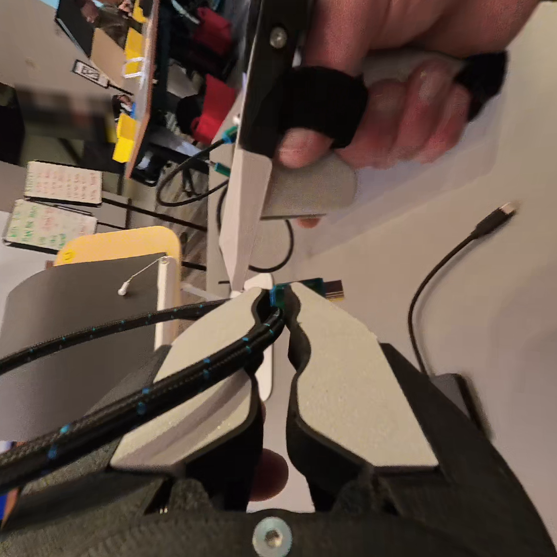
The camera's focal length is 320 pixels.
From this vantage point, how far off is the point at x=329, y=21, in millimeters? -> 129 millimeters
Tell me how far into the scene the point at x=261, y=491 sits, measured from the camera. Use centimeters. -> 9.8 centimeters
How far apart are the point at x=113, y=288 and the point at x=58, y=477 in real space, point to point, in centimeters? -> 51.9 centimeters
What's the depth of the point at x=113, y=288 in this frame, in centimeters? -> 52.3 centimeters
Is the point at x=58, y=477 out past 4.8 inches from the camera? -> no
